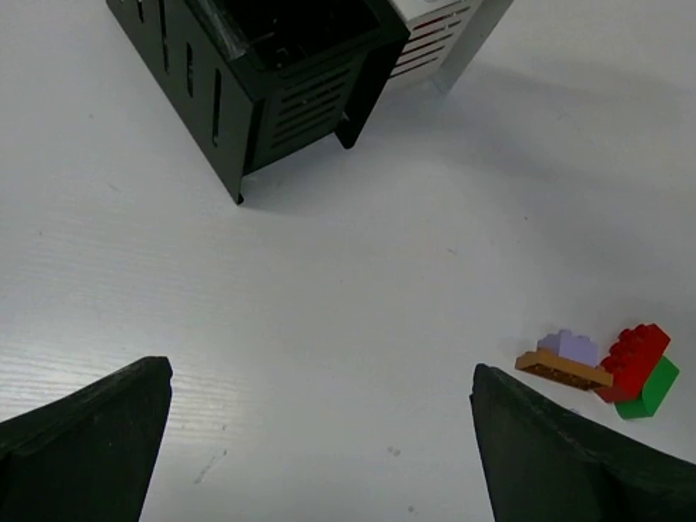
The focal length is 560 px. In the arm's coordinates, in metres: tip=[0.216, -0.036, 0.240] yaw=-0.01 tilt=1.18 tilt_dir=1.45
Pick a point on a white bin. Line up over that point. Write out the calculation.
White bin: at (451, 19)
Spot straight below the gripper: (242, 430)
Error right in the picture ≈ 0.115 m
Error up in the picture ≈ 0.264 m
Picture right, in the arm's axes = (cos(yaw), sin(yaw)) = (cos(-0.01), sin(-0.01)) = (1.000, -0.010)
Picture up, in the arm's axes = (-sin(yaw), cos(yaw)) = (0.010, 1.000)
Move = error right * picture right + error up * picture up = 0.115 * (1.000, -0.010) + 0.264 * (0.010, 1.000) = (0.118, 0.263) m
New position = tip + move = (0.216, -0.036) + (0.118, 0.263) = (0.334, 0.227) m
Distance to move = sqrt(0.118^2 + 0.263^2) = 0.288 m
Lined up to begin with (within 0.02 m)? 0.288 >= 0.02, so no
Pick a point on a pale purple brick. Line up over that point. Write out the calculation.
Pale purple brick: at (569, 345)
Spot straight below the gripper: (242, 430)
Error right in the picture ≈ 0.232 m
Error up in the picture ≈ 0.064 m
Picture right, in the arm's axes = (cos(yaw), sin(yaw)) = (cos(-0.01), sin(-0.01)) = (1.000, -0.010)
Picture up, in the arm's axes = (-sin(yaw), cos(yaw)) = (0.010, 1.000)
Move = error right * picture right + error up * picture up = 0.232 * (1.000, -0.010) + 0.064 * (0.010, 1.000) = (0.233, 0.062) m
New position = tip + move = (0.216, -0.036) + (0.233, 0.062) = (0.449, 0.026) m
Distance to move = sqrt(0.233^2 + 0.062^2) = 0.241 m
Lined up to begin with (within 0.02 m)? 0.241 >= 0.02, so no
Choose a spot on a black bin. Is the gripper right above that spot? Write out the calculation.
Black bin: at (285, 40)
Spot straight below the gripper: (242, 430)
Error right in the picture ≈ 0.012 m
Error up in the picture ≈ 0.273 m
Picture right, in the arm's axes = (cos(yaw), sin(yaw)) = (cos(-0.01), sin(-0.01)) = (1.000, -0.010)
Picture up, in the arm's axes = (-sin(yaw), cos(yaw)) = (0.010, 1.000)
Move = error right * picture right + error up * picture up = 0.012 * (1.000, -0.010) + 0.273 * (0.010, 1.000) = (0.015, 0.273) m
New position = tip + move = (0.216, -0.036) + (0.015, 0.273) = (0.231, 0.237) m
Distance to move = sqrt(0.015^2 + 0.273^2) = 0.273 m
Lined up (within 0.02 m)? 0.273 >= 0.02, so no
